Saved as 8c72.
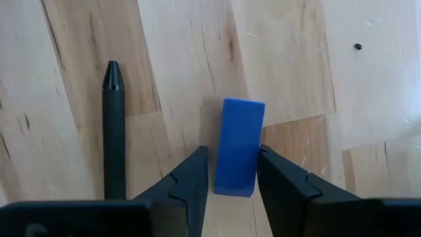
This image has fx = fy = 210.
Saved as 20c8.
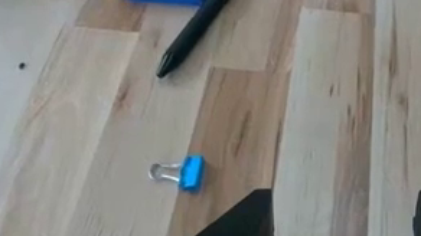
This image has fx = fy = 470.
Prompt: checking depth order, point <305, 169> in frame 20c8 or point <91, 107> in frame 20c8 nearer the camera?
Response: point <305, 169> in frame 20c8

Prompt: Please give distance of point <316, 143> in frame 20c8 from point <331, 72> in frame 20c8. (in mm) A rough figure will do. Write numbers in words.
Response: forty-three millimetres

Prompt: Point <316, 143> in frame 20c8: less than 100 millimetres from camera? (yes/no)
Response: no

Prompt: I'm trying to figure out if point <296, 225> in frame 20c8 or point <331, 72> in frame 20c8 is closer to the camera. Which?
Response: point <296, 225> in frame 20c8

